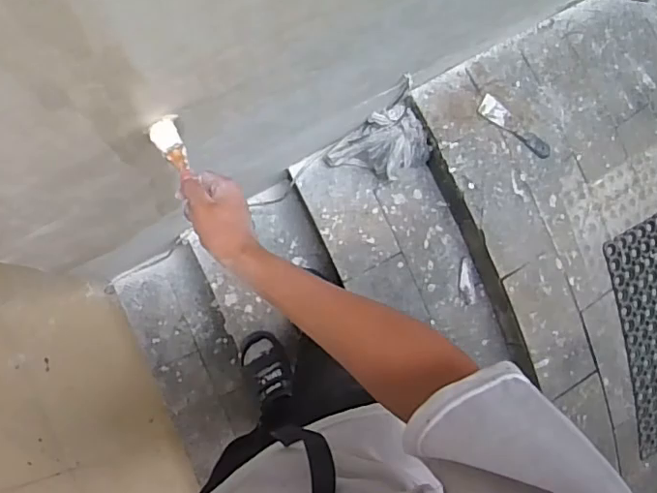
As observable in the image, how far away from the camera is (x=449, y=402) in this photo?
36.7 centimetres

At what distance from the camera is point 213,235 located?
1.872ft

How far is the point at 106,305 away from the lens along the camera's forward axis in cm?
179.2

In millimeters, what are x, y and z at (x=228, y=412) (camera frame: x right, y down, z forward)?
(-275, 486, 1699)

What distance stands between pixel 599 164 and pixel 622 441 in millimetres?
664

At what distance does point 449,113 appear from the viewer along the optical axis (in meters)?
1.320

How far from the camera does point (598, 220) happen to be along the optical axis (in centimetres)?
135.2

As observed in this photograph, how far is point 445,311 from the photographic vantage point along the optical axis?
143.3 cm

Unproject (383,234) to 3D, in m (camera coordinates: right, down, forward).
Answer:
(0.135, -0.027, 1.430)

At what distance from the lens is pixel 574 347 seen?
1.347 m

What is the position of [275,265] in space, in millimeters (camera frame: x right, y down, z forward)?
(-49, 17, 544)

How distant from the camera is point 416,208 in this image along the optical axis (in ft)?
4.698

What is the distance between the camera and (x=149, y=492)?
185.6 cm
